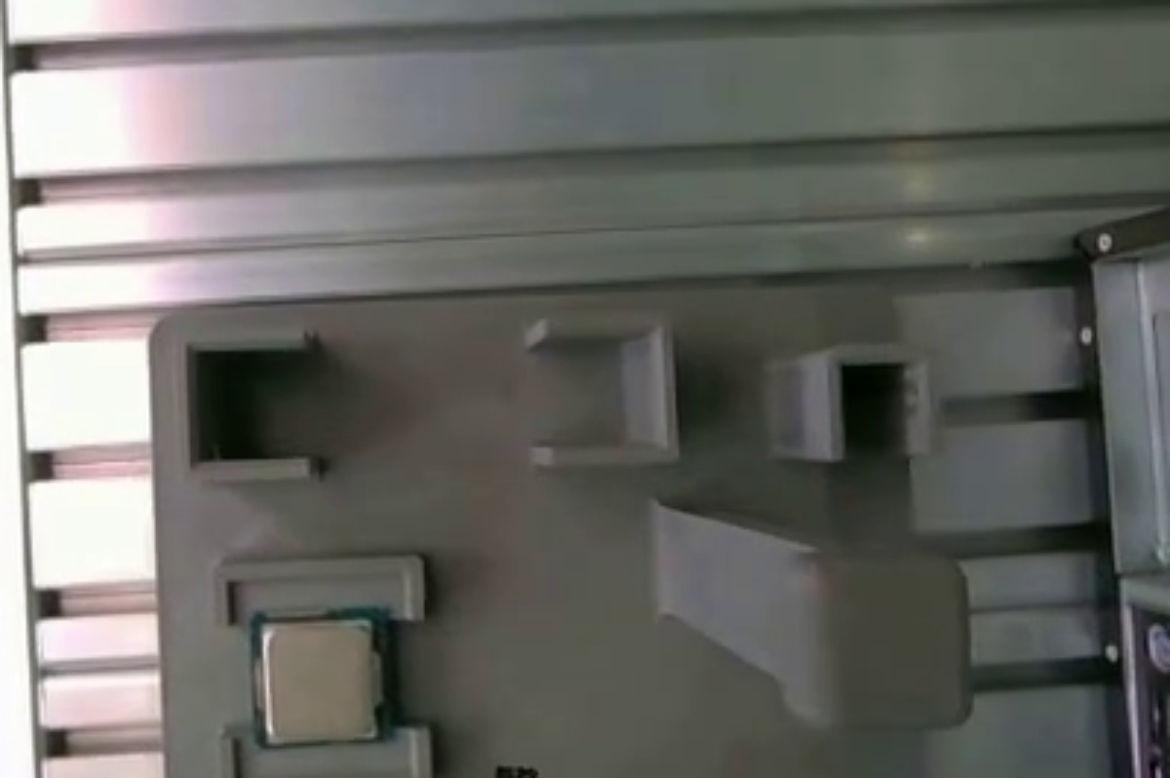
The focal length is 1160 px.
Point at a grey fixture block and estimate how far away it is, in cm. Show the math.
Pixel: (864, 630)
Edges: (791, 709), (821, 548)
Span in pixels = sqrt((821 - 791)**2 + (709 - 548)**2) = 164 px
True span ~ 2.9 cm
Distance from the camera = focal length * true span / span in pixels = 1160 * 2.9 / 164 = 20.5 cm
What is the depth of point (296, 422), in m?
0.33
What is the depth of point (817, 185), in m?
0.34
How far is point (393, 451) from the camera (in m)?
0.33
